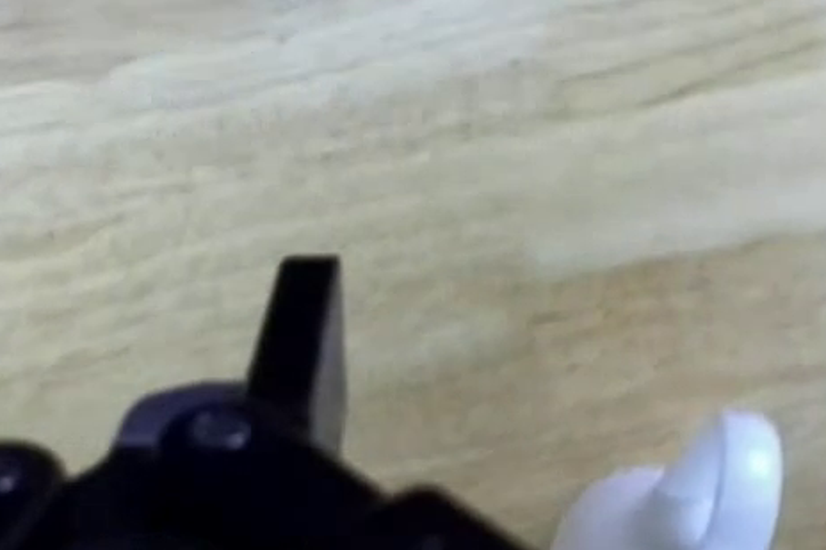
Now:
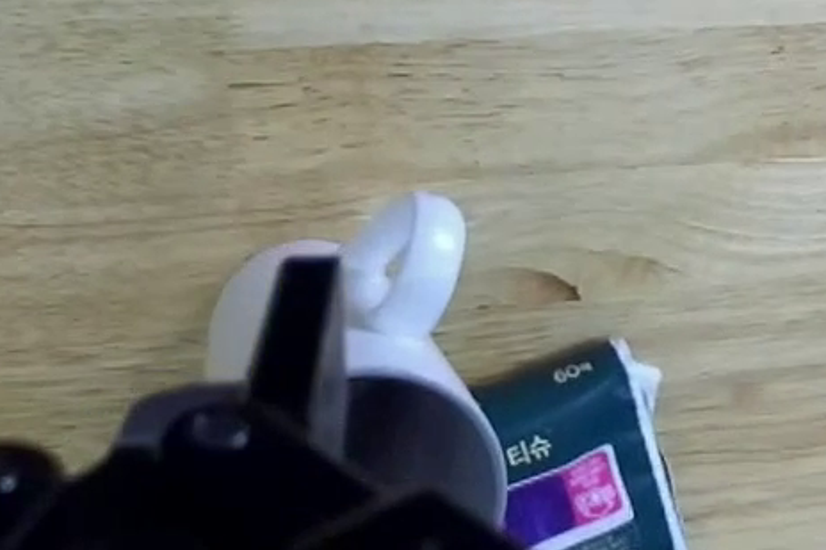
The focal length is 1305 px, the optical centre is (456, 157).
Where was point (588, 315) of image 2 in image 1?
out of view
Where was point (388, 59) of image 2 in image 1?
[688, 267]
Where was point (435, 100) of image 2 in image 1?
[744, 302]
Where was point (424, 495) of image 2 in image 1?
on the gripper
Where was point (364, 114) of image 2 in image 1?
[672, 327]
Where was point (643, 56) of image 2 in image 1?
out of view
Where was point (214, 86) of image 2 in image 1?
[518, 320]
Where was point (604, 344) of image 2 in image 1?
out of view
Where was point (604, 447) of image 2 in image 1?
out of view
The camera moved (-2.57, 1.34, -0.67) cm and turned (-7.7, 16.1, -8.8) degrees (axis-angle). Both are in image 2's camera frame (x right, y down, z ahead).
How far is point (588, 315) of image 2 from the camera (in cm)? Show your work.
Same point in image 1: out of view, so can't triangulate
Estimated depth: about 49.9 cm
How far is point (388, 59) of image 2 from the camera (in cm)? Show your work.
Same point in image 1: (688, 267)
Lens distortion: small
With the camera's turn undone = (688, 267) rotated by (7.7, -16.1, 8.8) degrees = (313, 96)
Shift in x = 313 - 388 = -75 px
Pixels from centre = 313 - 456 = -143 px
Depth = (focal length * move right - pixels from centre * move ahead) / shift = (1305 * (-2.57) - (-143) * (-0.67)) / (-75) = (-3353.85 - 95.81) / (-75) = -3449.66 / (-75) = 46.0 cm
